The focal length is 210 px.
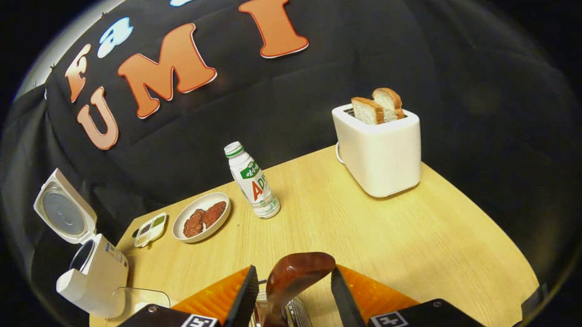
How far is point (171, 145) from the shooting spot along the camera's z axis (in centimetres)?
67.6

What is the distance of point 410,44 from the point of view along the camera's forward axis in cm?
51.7

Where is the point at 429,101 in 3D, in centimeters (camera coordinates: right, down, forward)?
(53.5, -28.8, 61.9)

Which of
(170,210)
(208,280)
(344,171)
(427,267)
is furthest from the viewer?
(170,210)

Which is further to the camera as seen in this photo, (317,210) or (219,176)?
(219,176)

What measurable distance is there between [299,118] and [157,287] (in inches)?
27.65

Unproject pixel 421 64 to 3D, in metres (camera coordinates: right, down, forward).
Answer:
(0.482, -0.436, 0.553)

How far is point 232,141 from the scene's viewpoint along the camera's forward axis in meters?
0.688

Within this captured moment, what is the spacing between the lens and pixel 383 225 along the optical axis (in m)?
0.296

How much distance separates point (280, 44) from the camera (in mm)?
541

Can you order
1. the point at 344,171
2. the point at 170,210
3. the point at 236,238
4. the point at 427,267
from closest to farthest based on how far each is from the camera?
the point at 427,267 < the point at 236,238 < the point at 344,171 < the point at 170,210

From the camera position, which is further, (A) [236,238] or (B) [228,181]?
(B) [228,181]

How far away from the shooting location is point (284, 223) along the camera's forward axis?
399mm

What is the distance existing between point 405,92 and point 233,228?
752 millimetres

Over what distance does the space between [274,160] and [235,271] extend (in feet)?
1.602

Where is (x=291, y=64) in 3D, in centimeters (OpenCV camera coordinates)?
(0.0, -36.2, 57.6)

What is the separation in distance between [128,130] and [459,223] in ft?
3.456

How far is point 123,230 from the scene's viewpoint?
88.5cm

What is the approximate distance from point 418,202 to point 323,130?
45.3cm

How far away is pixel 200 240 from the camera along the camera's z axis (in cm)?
43.9

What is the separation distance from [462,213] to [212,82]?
2.468 ft

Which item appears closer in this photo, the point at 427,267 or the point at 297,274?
the point at 297,274

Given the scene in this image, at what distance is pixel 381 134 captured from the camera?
278 millimetres
